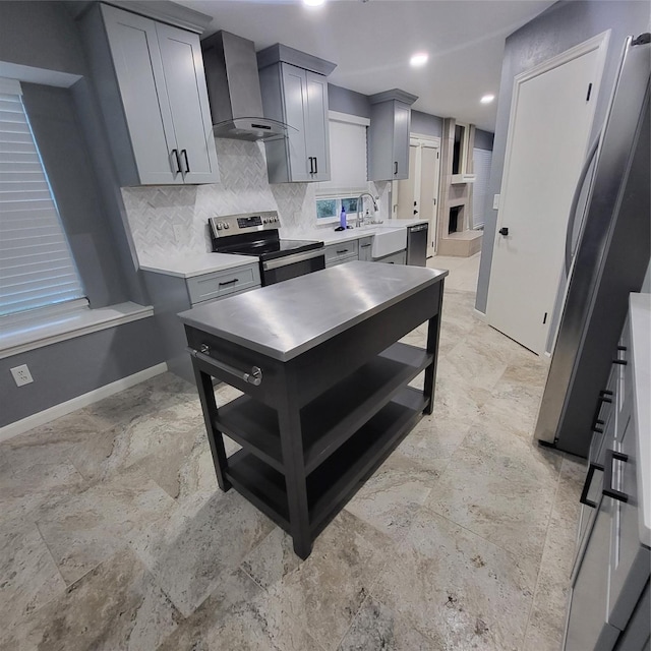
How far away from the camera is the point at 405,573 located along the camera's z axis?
1.24m

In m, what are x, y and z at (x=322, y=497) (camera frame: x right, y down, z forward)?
(-0.01, 0.72, 1.39)

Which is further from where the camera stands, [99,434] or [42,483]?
[99,434]

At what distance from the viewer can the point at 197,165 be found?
2439 millimetres

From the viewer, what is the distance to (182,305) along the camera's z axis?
229cm

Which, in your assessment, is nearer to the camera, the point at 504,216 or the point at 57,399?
the point at 57,399

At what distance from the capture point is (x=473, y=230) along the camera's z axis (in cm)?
811

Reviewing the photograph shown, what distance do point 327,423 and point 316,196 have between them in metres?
3.34

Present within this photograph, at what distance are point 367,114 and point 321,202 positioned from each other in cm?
144

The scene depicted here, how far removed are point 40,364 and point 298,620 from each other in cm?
216

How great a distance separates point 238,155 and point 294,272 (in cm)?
122

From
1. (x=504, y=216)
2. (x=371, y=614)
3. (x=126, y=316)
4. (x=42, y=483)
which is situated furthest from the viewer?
(x=504, y=216)

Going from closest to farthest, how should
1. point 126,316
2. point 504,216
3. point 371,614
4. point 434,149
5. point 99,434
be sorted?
point 371,614 < point 99,434 < point 126,316 < point 504,216 < point 434,149

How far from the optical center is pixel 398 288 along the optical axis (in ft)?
4.91

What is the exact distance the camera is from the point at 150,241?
259cm

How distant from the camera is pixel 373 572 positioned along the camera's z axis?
1.25 m

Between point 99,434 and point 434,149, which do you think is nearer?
point 99,434

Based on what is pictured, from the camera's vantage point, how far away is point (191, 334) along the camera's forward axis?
133cm

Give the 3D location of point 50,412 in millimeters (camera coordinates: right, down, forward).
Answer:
(-1842, 582, 2230)

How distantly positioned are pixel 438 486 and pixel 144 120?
108 inches

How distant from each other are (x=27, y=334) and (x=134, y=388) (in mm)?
763

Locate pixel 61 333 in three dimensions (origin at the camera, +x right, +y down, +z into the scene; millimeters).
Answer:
(-1728, 50, 2182)

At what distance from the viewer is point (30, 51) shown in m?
1.87
